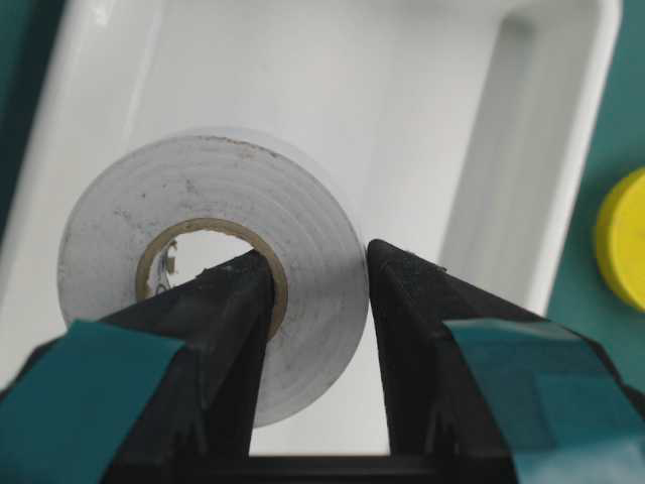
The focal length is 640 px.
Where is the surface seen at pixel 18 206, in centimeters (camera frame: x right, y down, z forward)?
(-11.9, -1.3, 25.9)

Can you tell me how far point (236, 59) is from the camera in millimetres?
304

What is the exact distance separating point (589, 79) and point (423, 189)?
0.278ft

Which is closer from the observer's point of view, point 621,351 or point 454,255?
point 621,351

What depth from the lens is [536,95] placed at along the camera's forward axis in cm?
29.4

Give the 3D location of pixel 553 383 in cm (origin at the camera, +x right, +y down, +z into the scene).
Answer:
(3.3, 2.0, 8.8)

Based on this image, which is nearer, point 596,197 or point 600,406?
point 600,406

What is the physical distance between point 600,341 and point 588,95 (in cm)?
19.6

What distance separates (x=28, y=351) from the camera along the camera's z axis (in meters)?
0.093

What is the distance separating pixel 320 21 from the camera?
0.304 metres

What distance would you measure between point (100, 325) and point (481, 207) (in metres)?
0.233

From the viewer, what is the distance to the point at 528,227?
0.903 ft

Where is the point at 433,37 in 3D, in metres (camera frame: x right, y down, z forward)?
(0.057, -0.095, 0.304)

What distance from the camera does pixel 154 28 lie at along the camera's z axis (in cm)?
30.3

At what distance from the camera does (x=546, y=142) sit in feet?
0.915

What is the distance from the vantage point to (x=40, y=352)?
9.4 centimetres

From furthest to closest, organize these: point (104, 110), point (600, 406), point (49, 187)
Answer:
1. point (104, 110)
2. point (49, 187)
3. point (600, 406)

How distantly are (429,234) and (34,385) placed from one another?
23.6 cm

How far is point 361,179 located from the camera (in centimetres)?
30.4

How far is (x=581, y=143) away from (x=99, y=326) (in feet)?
0.735

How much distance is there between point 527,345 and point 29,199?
0.222 m

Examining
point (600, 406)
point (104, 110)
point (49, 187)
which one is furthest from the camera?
point (104, 110)

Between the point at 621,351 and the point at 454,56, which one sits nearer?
the point at 621,351
